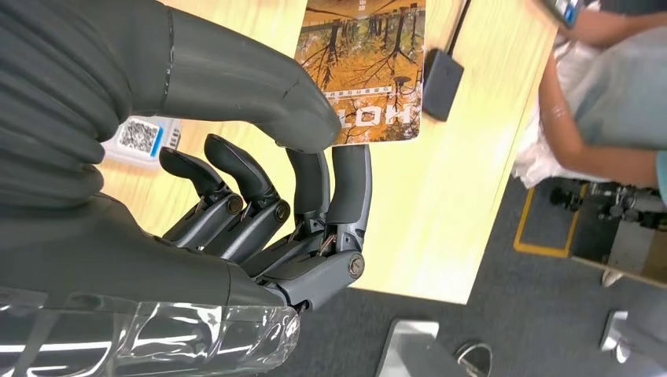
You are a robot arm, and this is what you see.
Prompt: Estimate how far from the lens point (650, 172) is.
(a) 39.2 centimeters (b) 64.8 centimeters
Response: (b)

